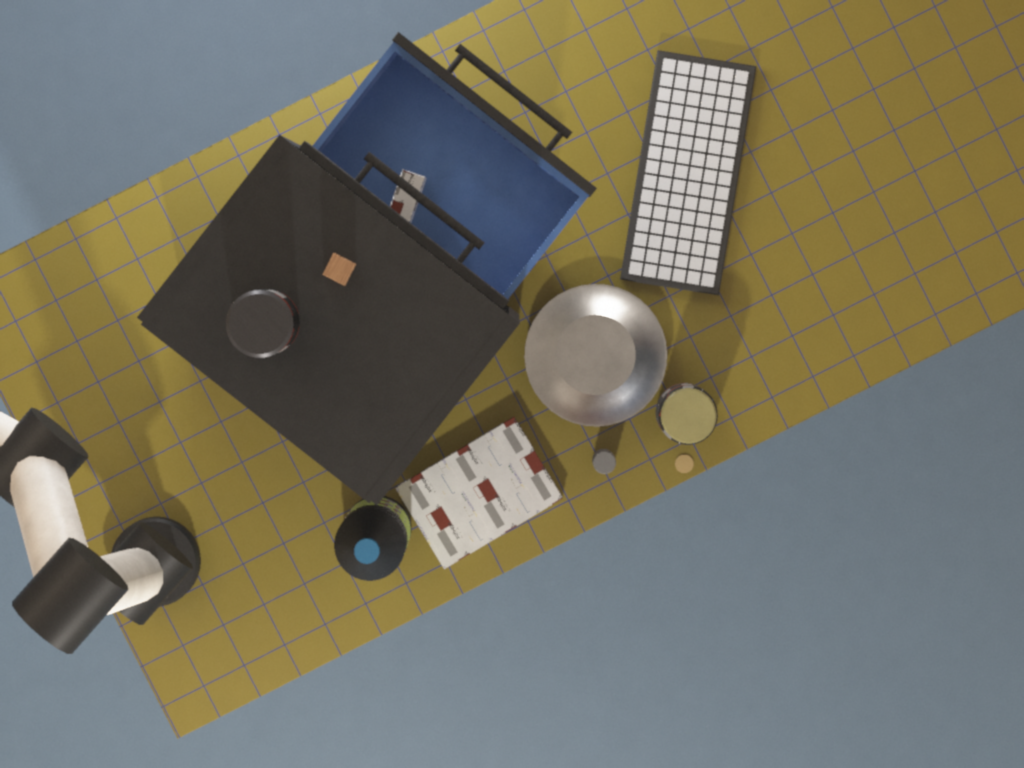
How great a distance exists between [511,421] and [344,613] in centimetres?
33.5

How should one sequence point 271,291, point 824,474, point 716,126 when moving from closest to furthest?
point 271,291 < point 716,126 < point 824,474

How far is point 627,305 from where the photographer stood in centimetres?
398.9

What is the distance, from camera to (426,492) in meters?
3.99

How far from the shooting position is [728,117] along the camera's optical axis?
3980 mm

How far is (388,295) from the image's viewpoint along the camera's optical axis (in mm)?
3468

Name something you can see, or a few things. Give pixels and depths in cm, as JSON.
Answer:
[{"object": "can", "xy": [262, 323], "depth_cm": 335.9}, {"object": "bottle", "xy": [373, 539], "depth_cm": 372.3}]

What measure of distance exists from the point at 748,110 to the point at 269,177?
78.8 centimetres

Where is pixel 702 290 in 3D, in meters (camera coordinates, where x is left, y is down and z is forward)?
(-0.247, -0.121, 3.991)

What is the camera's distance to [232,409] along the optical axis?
401.2 centimetres

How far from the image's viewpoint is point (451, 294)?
346.8cm

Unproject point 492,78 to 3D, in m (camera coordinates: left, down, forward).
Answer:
(0.023, -0.360, 3.617)

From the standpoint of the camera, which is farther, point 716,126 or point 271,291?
point 716,126

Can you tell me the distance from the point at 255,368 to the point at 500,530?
625 mm

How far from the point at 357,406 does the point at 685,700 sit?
4.507 ft

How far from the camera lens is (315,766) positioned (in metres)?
4.70

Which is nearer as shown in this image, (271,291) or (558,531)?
(271,291)

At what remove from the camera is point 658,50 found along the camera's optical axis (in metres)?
3.98
